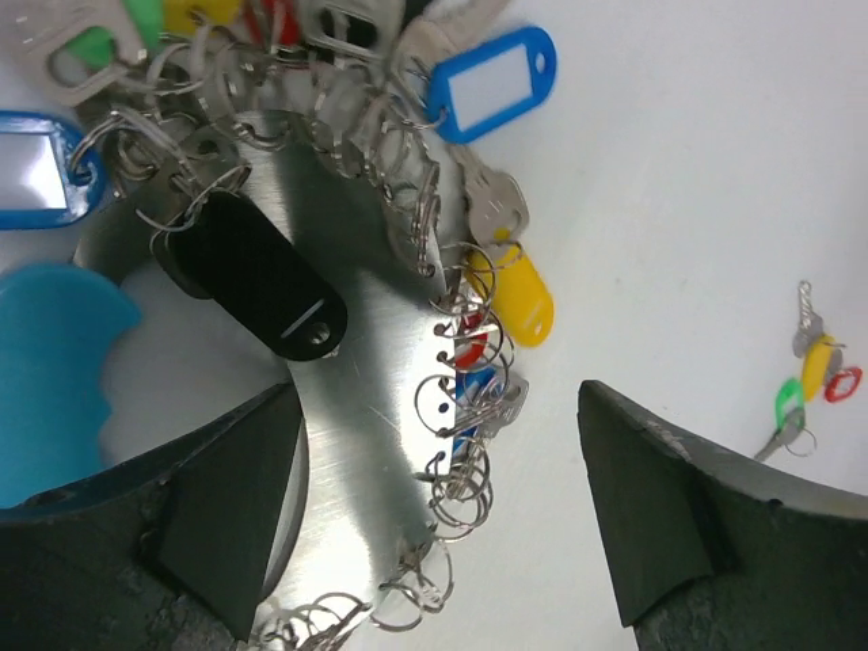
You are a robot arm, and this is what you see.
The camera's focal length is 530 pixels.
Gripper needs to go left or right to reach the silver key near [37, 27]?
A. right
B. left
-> B
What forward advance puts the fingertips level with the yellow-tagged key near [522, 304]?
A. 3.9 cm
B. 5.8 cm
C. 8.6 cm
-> A
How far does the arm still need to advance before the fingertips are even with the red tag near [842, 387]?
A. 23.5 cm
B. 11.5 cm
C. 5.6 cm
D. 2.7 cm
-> B
